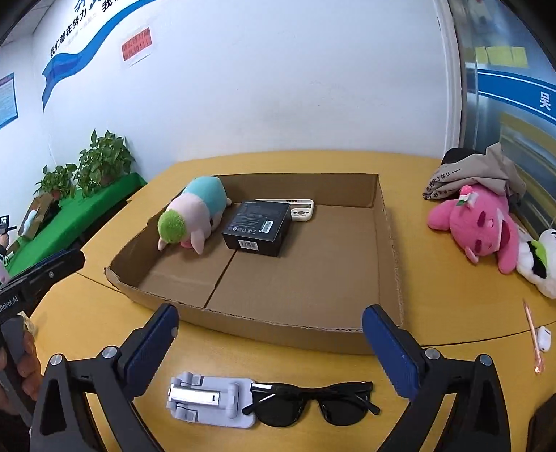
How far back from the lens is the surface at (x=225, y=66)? ~72.4 centimeters
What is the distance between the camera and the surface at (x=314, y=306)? ~28.9 centimeters
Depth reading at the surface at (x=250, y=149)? ~94.4 centimeters
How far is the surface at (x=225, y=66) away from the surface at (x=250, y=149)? ~40.2 centimeters
